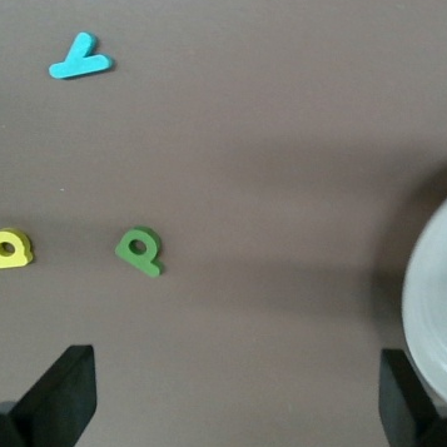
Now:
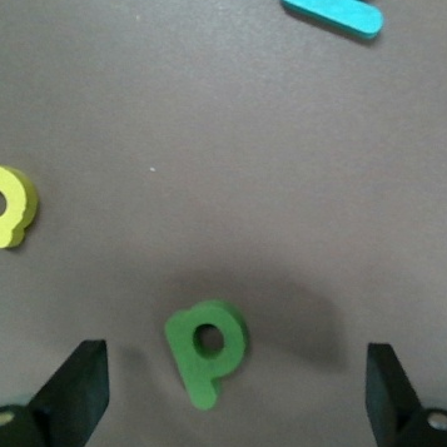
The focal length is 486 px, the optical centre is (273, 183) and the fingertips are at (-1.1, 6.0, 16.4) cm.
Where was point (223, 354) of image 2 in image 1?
[148, 249]
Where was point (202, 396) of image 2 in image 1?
[151, 271]
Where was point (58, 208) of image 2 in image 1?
[36, 232]
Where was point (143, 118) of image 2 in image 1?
[41, 169]
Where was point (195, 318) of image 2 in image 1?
[126, 241]
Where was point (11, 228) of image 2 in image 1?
[23, 254]
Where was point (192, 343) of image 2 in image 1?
[131, 252]
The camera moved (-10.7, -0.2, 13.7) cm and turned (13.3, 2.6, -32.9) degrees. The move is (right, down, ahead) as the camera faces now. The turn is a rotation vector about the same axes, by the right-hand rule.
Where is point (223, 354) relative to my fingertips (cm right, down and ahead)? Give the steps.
Same point in image 1: (148, 249)
Lens distortion: small
Without the rotation = (148, 249) rotated by (-13.3, -2.6, 32.9) degrees = (70, 273)
Disparity in x = 70 - 223 = -153 px
Pixels from centre = 70 - 273 = -203 px
Depth = (focal length · move right - pixels from centre · move ahead) / disparity = (486 · (-10.7) - (-203) · 13.7) / (-153) = (-5200.2 - (-2781.1)) / (-153) = -2419.1 / (-153) = 15.8 cm
Right of the camera = (x - centre x) · depth / focal length = (223 - 273) · 15.8 / 486 = -1.6 cm
Down from the camera = (y - centre y) · depth / focal length = (354 - 183) · 15.8 / 486 = 5.6 cm
From the fingertips = (right, down, depth) - fingertips = (-1.6, 5.6, 15.8) - (-1.1, 6.0, 16.4) = (-0.5, -0.4, -0.6) cm
Between the fingers? yes
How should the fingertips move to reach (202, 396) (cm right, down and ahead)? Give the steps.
Same point in image 1: (151, 271)
Lens distortion: small
Without the rotation = (151, 271) rotated by (-13.3, -2.6, 32.9) degrees = (58, 295)
Disparity in x = 58 - 202 = -144 px
Pixels from centre = 58 - 273 = -215 px
Depth = (focal length · move right - pixels from centre · move ahead) / disparity = (486 · (-10.7) - (-215) · 13.7) / (-144) = (-5200.2 - (-2945.5)) / (-144) = -2254.7 / (-144) = 15.7 cm
Right of the camera = (x - centre x) · depth / focal length = (202 - 273) · 15.7 / 486 = -2.3 cm
Down from the camera = (y - centre y) · depth / focal length = (396 - 183) · 15.7 / 486 = 6.9 cm
From the fingertips = (right, down, depth) - fingertips = (-2.3, 6.9, 15.7) - (-1.1, 6.0, 16.4) = (-1.2, 0.9, -0.7) cm
Between the fingers? yes
